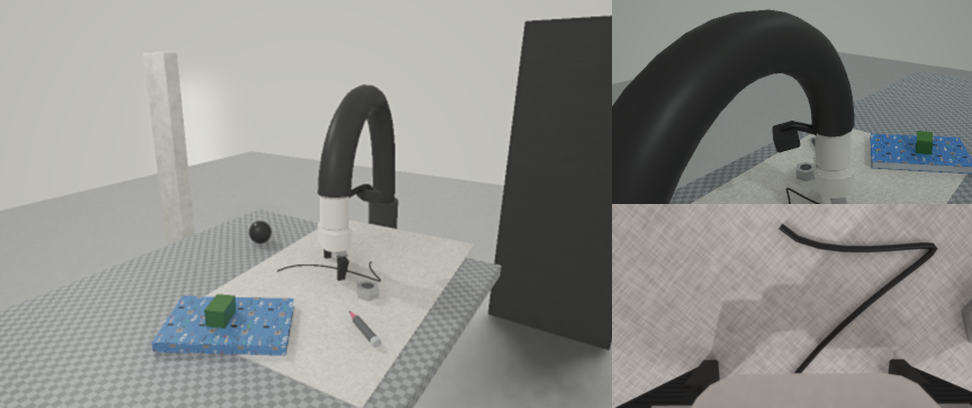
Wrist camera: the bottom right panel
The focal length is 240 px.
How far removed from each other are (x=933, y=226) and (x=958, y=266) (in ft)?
0.10

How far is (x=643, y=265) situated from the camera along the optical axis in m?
0.14

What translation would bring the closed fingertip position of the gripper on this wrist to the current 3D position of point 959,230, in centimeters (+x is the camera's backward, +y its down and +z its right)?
(1.2, -8.5, 8.9)

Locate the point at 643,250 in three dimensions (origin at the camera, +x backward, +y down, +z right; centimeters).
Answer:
(-13.4, -3.0, -8.1)

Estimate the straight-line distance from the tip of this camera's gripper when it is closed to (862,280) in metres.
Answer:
0.07

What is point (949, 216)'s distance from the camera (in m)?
0.14

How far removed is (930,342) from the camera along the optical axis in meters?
0.16

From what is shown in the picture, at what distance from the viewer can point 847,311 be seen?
14.9cm

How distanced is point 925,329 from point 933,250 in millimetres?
49

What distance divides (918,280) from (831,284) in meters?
0.05

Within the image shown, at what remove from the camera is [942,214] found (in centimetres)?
13.9

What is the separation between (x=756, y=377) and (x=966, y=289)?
5.50 inches

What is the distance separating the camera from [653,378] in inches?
5.96

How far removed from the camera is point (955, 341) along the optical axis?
0.515 ft

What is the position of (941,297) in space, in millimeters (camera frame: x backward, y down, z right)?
(-150, -5, 92)

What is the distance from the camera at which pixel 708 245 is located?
135mm

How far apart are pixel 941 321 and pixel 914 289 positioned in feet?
0.09

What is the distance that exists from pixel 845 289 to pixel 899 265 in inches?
1.35

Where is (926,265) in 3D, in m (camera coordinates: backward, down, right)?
(-0.145, -0.024, 0.080)

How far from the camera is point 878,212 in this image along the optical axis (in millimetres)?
136
